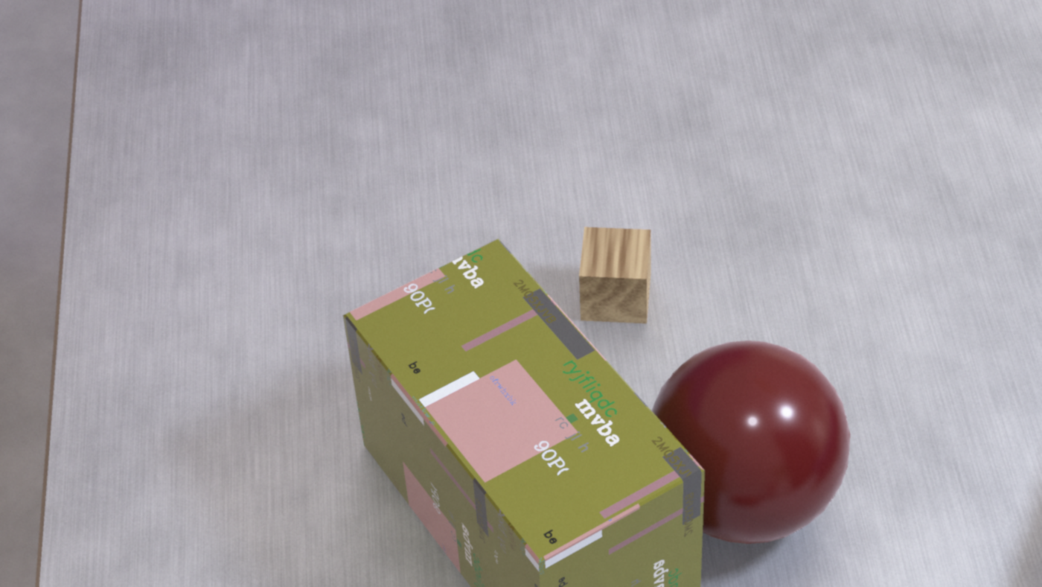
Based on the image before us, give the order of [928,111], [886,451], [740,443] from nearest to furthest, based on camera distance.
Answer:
[740,443] → [886,451] → [928,111]

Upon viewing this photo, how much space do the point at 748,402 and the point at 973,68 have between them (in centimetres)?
27.4

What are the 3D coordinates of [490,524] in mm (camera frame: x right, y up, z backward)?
(-10, -76, -693)

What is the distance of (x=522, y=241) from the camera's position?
86.1cm

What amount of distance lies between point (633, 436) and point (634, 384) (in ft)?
0.371

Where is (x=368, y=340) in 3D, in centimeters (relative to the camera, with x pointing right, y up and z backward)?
(-5.3, -1.6, -72.9)

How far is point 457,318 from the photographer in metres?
0.734

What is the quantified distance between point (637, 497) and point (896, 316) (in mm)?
191

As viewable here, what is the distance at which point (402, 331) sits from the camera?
0.732 meters

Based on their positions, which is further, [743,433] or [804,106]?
[804,106]

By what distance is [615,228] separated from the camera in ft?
2.717

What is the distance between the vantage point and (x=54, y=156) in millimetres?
1819

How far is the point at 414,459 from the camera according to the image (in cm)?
74.0

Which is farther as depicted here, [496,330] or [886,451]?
[886,451]

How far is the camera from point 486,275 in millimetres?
747

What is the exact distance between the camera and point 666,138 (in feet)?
2.946

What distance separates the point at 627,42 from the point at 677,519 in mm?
305
